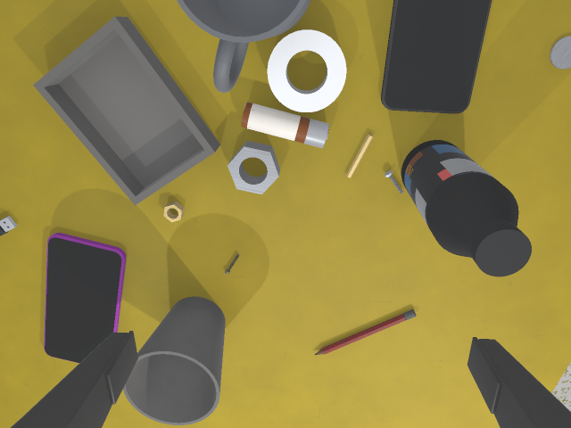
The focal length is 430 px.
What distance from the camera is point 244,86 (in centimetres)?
35.4

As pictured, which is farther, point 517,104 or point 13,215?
point 13,215

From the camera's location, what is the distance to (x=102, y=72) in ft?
1.16

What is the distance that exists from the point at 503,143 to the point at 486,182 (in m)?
0.12

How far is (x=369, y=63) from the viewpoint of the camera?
342mm

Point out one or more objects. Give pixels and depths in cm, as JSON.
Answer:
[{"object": "bottle", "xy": [466, 208], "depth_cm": 26.0}, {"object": "nut", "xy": [254, 181], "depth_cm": 37.4}, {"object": "battery", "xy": [285, 125], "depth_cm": 34.5}, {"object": "tray", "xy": [128, 110], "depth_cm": 36.4}, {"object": "bolt", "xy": [393, 179], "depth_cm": 37.5}]

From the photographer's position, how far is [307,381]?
0.48 m

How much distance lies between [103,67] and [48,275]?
21.7 centimetres

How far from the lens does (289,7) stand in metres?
0.33

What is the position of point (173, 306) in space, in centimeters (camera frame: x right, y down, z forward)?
(-11.6, 9.5, 44.3)

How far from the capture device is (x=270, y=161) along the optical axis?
1.174ft

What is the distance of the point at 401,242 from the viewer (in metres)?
0.40

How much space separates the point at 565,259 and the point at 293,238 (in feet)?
0.84

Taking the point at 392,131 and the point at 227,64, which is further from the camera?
the point at 392,131

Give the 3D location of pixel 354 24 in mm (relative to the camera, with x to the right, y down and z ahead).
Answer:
(53, -146, 331)

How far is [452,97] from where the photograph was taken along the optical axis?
0.34m

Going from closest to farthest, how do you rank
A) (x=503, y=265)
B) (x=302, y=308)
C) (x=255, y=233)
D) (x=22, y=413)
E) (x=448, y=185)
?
(x=503, y=265) → (x=448, y=185) → (x=255, y=233) → (x=302, y=308) → (x=22, y=413)

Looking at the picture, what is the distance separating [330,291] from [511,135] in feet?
0.70
